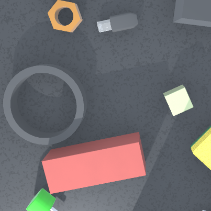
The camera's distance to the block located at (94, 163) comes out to forty centimetres.
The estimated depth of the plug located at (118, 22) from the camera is forty-one centimetres.
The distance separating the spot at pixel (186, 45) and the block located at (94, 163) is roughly seventeen centimetres.
